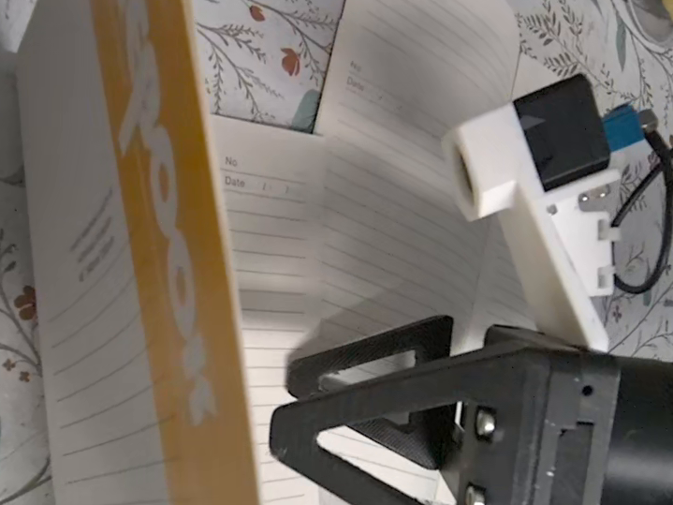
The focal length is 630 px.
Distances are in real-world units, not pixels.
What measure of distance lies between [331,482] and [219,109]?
166mm

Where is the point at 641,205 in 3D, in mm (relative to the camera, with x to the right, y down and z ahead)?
(233, -29, 528)

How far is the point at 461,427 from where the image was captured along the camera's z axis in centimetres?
17.4

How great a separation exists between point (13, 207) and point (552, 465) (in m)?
0.194

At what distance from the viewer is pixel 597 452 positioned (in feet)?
0.608

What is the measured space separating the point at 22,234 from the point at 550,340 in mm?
189

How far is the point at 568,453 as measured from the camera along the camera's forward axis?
0.593 ft

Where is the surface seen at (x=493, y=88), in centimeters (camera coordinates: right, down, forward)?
(9.1, -8.7, 40.8)

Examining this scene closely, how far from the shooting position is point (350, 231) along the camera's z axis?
12.80 inches

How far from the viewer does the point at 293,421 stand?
0.601ft

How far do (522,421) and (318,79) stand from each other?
20.6 centimetres

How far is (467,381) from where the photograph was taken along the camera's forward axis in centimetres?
17.1

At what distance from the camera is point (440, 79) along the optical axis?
1.234ft

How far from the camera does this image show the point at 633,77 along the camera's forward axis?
1.739 feet

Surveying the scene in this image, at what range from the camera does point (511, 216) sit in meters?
0.227

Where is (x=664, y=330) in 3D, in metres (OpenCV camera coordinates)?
(0.264, 0.064, 0.542)
